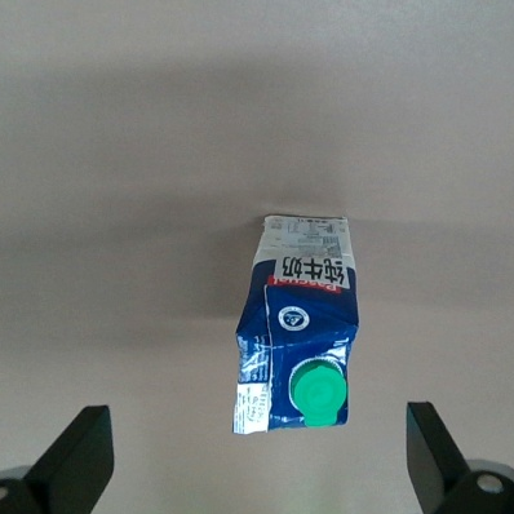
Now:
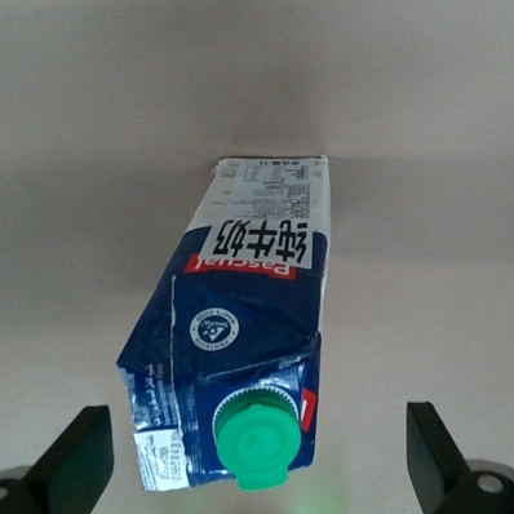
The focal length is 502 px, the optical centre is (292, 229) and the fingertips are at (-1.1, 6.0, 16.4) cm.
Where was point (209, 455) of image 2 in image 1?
[285, 403]
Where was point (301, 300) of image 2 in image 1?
[346, 305]
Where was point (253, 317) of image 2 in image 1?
[317, 312]
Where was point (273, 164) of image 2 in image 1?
[307, 221]
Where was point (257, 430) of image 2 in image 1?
[320, 384]
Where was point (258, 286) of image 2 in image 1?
[318, 294]
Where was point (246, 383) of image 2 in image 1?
[312, 354]
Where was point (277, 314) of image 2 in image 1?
[332, 312]
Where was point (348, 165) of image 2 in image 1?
[361, 226]
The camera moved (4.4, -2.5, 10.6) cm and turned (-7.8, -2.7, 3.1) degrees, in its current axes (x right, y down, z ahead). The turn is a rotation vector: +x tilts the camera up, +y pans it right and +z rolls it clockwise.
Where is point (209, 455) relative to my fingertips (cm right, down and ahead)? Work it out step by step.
In image 1: (285, 403)
Lens distortion: small
With the camera's turn undone = (285, 403) rotated by (7.8, 2.7, -3.1) degrees = (316, 329)
Disparity in y = 329 - 455 = -126 px
Pixels from centre = 329 - 229 = 100 px
Depth = (focal length * move down - pixels from centre * move ahead) / disparity = (502 * (-2.5) - 100 * 10.6) / (-126) = (-1255 - 1060) / (-126) = -2315 / (-126) = 18.4 cm
Right of the camera = (x - centre x) * depth / focal length = (209 - 292) * 18.4 / 502 = -3.0 cm
Down from the camera = (y - centre y) * depth / focal length = (455 - 229) * 18.4 / 502 = 8.3 cm
From the fingertips = (right, down, depth) - fingertips = (-3.0, 8.3, 18.4) - (-1.1, 6.0, 16.4) = (-1.9, 2.3, 2.0) cm
Would closing now pinch that exact spot? no
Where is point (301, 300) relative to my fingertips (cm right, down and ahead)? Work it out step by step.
In image 1: (346, 305)
Lens distortion: small
With the camera's turn undone = (346, 305) rotated by (7.8, 2.7, -3.1) degrees = (372, 233)
Disparity in x = 372 - 301 = 71 px
Pixels from centre = 372 - 292 = 80 px
Depth = (focal length * move right - pixels from centre * move ahead) / disparity = (502 * 4.4 - 80 * 10.6) / 71 = (2208.8 - 848) / 71 = 1360.8 / 71 = 19.2 cm
Right of the camera = (x - centre x) * depth / focal length = (301 - 292) * 19.2 / 502 = 0.3 cm
Down from the camera = (y - centre y) * depth / focal length = (300 - 229) * 19.2 / 502 = 2.7 cm
From the fingertips = (right, down, depth) - fingertips = (0.3, 2.7, 19.2) - (-1.1, 6.0, 16.4) = (1.4, -3.3, 2.8) cm
Would closing now pinch that exact spot? no
